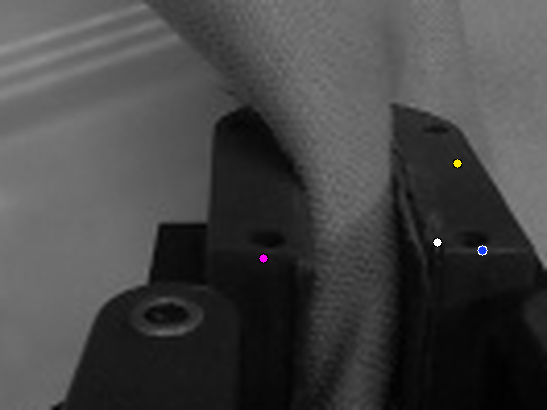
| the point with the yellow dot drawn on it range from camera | 9 centimetres |
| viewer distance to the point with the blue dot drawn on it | 8 centimetres |
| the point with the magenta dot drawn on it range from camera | 8 centimetres |
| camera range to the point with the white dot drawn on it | 8 centimetres |
